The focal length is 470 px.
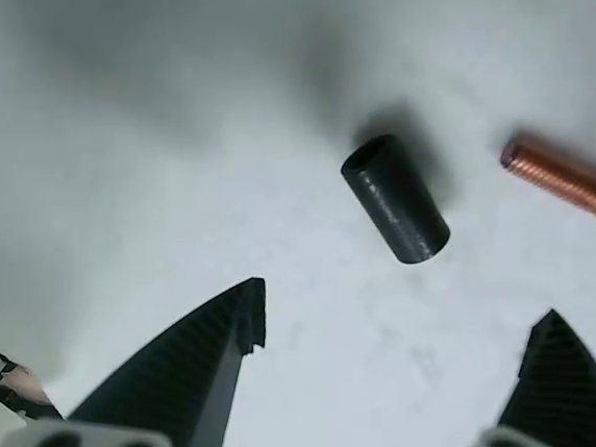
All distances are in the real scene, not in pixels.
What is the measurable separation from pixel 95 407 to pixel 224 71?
0.095 meters

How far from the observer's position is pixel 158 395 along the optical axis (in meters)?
0.087

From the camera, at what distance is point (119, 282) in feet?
0.620

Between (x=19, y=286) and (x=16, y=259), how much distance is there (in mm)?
14

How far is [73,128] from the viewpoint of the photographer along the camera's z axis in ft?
0.512

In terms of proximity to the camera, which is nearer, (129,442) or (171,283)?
(129,442)

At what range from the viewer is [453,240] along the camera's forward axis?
151mm

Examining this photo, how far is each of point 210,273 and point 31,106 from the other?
8.2 cm

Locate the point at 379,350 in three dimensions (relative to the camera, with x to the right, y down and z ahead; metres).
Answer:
(0.032, 0.049, 0.181)

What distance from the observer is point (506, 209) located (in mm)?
142

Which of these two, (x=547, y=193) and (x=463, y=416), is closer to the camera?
(x=547, y=193)

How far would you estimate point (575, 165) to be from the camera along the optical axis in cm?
13.1

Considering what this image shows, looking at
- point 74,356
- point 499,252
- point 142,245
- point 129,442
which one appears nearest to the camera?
point 129,442

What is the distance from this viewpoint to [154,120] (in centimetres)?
14.9

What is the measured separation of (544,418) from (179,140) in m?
0.123

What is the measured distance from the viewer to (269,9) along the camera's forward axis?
12.6 cm

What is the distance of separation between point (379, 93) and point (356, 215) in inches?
1.57

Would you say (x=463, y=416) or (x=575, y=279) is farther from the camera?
(x=463, y=416)

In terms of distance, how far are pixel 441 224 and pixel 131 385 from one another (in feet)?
0.315

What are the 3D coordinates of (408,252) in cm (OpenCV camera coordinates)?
(3.4, 0.9, 14.3)

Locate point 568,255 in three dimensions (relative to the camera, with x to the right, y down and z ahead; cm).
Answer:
(8.4, 1.0, 14.6)

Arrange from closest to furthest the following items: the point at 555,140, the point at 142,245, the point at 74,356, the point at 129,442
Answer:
1. the point at 129,442
2. the point at 555,140
3. the point at 142,245
4. the point at 74,356

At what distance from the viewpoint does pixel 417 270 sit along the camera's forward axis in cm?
15.9
